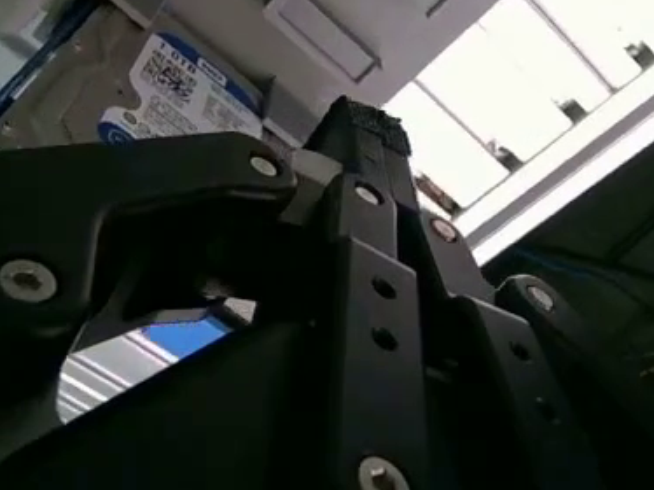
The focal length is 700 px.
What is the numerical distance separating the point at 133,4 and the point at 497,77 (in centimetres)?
17.0

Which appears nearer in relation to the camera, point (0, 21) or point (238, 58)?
point (0, 21)

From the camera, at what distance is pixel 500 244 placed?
1.265ft

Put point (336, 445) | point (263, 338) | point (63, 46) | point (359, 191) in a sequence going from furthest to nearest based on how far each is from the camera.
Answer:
point (63, 46), point (359, 191), point (263, 338), point (336, 445)

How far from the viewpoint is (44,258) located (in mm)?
74

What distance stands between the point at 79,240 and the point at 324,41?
0.24m

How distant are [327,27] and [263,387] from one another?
243mm

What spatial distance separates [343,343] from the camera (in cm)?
7.9

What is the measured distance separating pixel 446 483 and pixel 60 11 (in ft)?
0.81

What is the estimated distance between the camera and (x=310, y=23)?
0.29 meters

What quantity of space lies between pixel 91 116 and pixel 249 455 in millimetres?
165

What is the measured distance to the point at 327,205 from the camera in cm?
11.4

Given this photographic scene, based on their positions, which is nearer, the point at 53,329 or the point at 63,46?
the point at 53,329

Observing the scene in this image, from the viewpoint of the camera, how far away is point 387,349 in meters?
0.08

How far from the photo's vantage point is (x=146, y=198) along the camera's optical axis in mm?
91

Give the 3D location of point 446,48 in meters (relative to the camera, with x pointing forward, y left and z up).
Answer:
(0.311, -0.055, 0.090)

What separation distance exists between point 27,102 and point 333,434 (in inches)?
6.38

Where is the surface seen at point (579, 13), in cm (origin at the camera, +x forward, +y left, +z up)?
(30.8, -11.5, 10.5)

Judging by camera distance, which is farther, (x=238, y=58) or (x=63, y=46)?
(x=238, y=58)

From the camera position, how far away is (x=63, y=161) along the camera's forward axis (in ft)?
0.29

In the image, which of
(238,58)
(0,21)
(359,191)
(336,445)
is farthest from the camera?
(238,58)

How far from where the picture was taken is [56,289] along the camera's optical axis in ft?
0.23

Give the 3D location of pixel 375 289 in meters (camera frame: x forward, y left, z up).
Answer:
(0.094, -0.006, -0.006)
